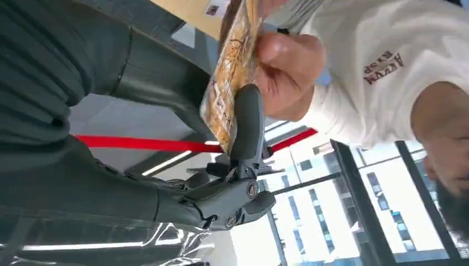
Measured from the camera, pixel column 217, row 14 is 50 centimeters away.
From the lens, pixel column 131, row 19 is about 136 centimeters away.
